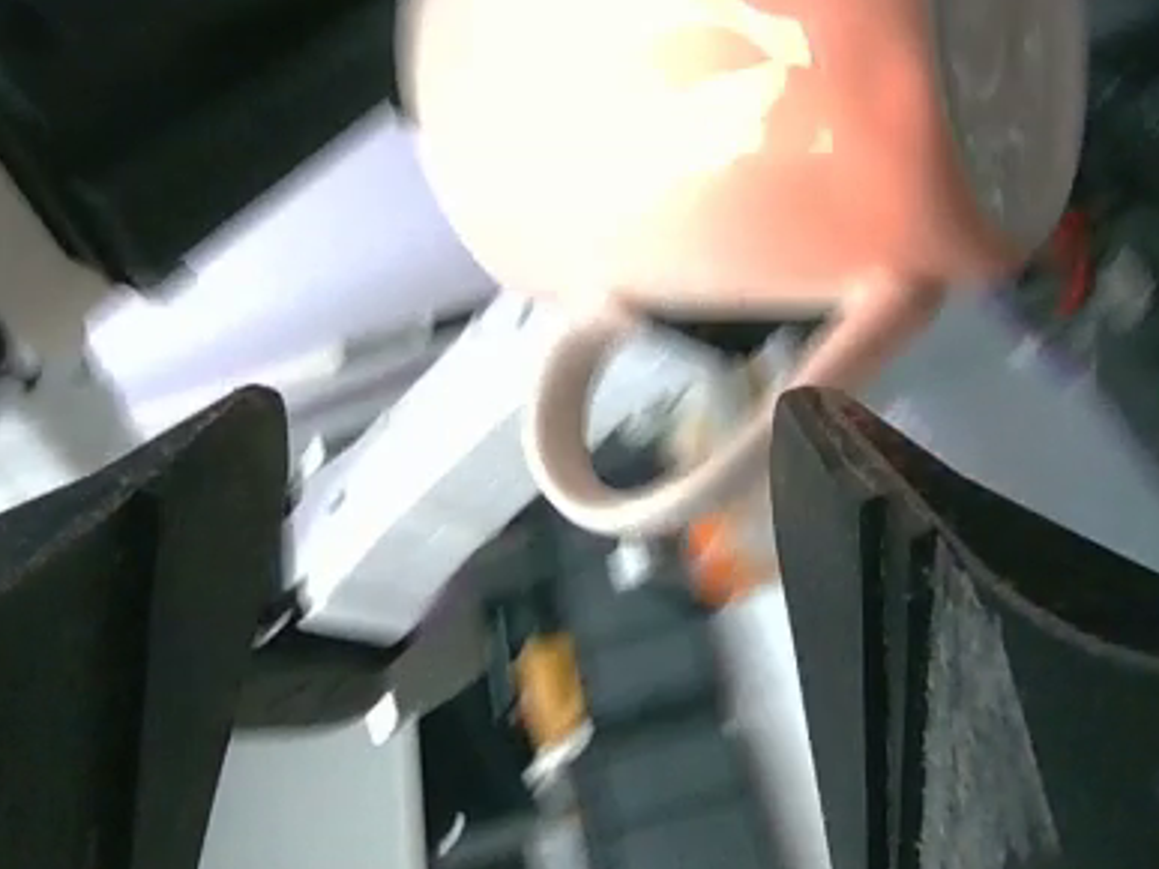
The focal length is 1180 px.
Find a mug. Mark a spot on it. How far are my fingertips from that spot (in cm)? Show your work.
Where the fingertips would meet: pixel (530, 404), depth ≈ 14.9 cm
Mug: pixel (744, 97), depth ≈ 15.6 cm
Forward = object depth - fingertip depth = 15.6 - 14.9 = 0.7 cm
Right of the fingertips ≈ 2.8 cm
Down from the fingertips ≈ -4.0 cm
Distance = sqrt(forward^2 + right^2 + down^2) = sqrt(0.7^2 + 2.8^2 + (-4.0)^2) = 4.9 cm
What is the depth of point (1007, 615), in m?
0.07
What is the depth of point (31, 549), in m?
0.09
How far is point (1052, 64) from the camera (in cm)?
18.1
